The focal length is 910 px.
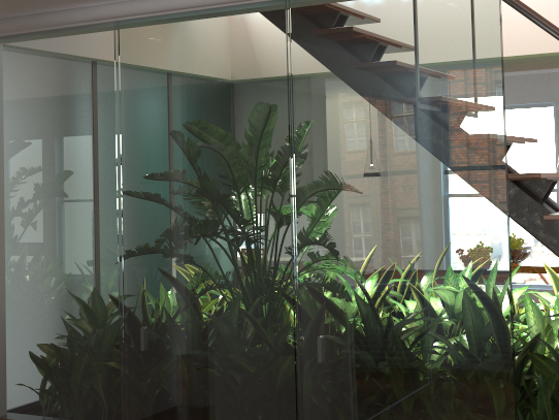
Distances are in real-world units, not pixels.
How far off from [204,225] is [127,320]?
2.00ft

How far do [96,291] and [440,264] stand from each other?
5.69ft

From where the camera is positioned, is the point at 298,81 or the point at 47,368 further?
the point at 47,368

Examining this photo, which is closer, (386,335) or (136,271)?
(386,335)

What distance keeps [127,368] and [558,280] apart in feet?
8.42

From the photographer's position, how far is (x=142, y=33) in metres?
4.18

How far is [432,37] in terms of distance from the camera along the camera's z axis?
3.48m

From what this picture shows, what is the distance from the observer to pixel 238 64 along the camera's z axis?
3927mm

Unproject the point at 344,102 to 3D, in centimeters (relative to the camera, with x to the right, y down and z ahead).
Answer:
(27, -43, 368)

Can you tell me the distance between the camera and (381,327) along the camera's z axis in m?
3.64

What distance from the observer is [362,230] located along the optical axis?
367 cm

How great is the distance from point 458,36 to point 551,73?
249 cm

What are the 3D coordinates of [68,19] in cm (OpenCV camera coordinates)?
(-97, -88, 426)

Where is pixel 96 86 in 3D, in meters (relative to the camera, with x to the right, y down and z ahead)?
(-0.86, -0.59, 4.37)

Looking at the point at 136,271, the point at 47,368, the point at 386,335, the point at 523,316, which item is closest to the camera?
the point at 386,335

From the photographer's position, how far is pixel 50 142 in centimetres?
452

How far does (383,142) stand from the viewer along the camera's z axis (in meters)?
3.61

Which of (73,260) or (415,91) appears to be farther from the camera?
(73,260)

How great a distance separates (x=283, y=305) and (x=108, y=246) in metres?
0.98

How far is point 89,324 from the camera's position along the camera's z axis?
14.6ft

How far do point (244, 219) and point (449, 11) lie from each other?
123 cm

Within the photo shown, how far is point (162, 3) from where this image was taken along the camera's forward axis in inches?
157

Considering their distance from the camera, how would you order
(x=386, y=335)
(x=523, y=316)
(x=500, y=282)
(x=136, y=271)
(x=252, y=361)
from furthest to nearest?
(x=523, y=316) → (x=136, y=271) → (x=252, y=361) → (x=386, y=335) → (x=500, y=282)
